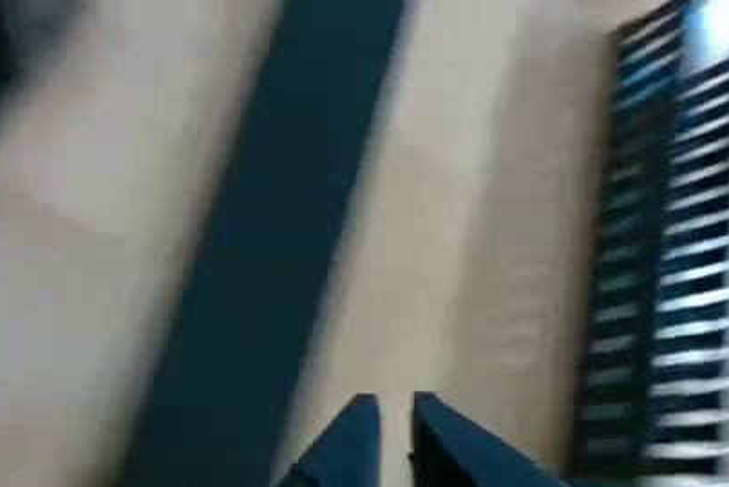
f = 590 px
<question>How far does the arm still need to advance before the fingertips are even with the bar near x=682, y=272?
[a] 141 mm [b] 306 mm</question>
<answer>[a]</answer>
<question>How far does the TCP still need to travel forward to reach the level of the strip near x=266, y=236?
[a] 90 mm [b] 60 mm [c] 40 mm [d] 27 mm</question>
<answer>[a]</answer>
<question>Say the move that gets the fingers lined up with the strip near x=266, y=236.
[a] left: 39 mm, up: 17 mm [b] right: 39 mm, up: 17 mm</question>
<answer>[a]</answer>
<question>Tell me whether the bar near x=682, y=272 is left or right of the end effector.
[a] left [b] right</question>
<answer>[b]</answer>
